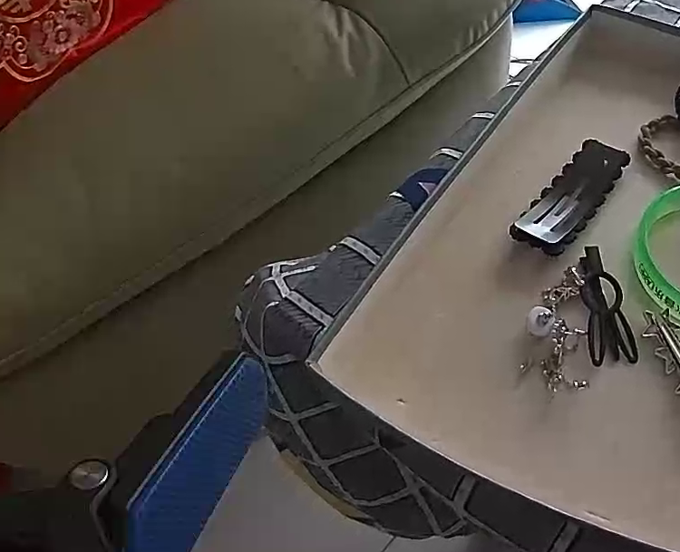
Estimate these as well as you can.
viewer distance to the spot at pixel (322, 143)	0.56m
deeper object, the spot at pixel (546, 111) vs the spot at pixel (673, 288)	the spot at pixel (546, 111)
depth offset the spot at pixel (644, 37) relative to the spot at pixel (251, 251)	-0.31m
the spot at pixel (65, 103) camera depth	0.61m
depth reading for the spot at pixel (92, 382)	0.58m
